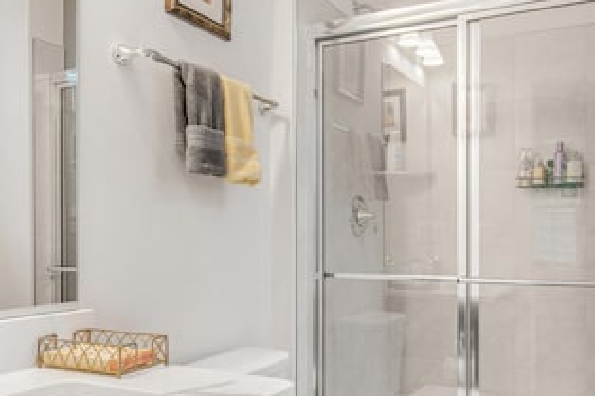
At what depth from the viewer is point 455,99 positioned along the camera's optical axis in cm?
208

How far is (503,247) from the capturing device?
2028 millimetres

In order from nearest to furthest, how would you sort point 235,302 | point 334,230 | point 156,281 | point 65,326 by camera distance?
point 65,326, point 156,281, point 235,302, point 334,230

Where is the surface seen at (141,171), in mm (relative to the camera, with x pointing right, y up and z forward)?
(-396, 64, 1565)

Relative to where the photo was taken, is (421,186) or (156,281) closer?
(156,281)

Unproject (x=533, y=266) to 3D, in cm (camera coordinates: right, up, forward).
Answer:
(86, -25, 201)

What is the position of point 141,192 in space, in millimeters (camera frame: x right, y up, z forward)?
(-396, 10, 1562)

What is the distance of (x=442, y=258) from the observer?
210 cm

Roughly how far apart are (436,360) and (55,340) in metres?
1.41

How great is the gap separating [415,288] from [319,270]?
0.38m

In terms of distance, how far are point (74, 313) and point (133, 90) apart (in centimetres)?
58

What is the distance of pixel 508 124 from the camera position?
2.06 meters

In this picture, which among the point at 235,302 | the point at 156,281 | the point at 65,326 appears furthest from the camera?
the point at 235,302

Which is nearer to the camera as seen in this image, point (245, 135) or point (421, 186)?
point (245, 135)

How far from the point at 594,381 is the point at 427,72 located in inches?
52.3

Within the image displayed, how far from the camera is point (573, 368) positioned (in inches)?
82.5

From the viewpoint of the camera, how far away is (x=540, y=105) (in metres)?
2.05

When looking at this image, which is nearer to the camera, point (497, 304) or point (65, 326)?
point (65, 326)

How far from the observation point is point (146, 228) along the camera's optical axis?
1.57 metres

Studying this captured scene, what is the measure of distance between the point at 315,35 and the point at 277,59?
9.1 inches

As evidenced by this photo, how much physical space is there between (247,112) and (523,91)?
102 centimetres

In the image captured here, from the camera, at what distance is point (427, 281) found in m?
2.13

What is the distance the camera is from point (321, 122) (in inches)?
89.8
